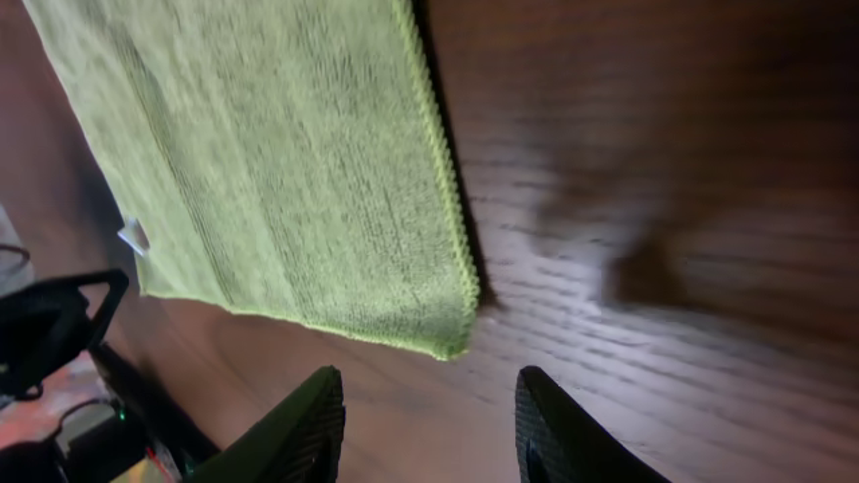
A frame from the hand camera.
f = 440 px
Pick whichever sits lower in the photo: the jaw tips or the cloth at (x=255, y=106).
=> The jaw tips.
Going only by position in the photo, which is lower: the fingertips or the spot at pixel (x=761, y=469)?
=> The spot at pixel (x=761, y=469).
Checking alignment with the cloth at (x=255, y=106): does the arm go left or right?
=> Left.
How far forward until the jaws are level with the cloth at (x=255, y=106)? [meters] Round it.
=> 0.09 m.
